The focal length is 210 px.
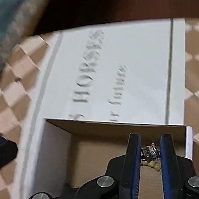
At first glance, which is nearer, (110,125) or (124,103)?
(110,125)

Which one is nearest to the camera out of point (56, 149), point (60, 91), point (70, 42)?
point (56, 149)

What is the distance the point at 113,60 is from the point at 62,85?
0.330 feet

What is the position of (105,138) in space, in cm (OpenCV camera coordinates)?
(0.8, 5.5, 29.3)

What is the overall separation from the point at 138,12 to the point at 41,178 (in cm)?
95.1

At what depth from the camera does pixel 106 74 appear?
33.9cm

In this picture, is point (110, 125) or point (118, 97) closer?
point (110, 125)

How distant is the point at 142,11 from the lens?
3.227ft

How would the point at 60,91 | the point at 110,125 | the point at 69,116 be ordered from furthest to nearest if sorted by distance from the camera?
the point at 60,91
the point at 69,116
the point at 110,125

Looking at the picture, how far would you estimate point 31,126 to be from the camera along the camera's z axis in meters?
0.364

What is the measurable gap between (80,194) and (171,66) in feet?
0.868

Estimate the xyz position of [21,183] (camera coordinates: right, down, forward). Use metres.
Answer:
(-0.140, 0.142, 0.328)

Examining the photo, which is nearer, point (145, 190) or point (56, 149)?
point (145, 190)

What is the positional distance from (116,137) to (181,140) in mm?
85

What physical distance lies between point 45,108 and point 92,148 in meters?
0.120

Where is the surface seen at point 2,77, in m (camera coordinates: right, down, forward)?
(-0.231, -0.047, 0.461)

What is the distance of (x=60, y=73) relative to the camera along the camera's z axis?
1.260ft

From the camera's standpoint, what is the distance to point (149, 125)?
0.677 feet

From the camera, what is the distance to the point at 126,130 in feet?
0.771

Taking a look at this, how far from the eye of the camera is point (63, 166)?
29.7 centimetres

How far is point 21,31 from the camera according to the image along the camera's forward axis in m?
0.584

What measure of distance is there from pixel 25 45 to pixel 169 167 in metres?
0.463

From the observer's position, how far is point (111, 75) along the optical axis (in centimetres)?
33.5
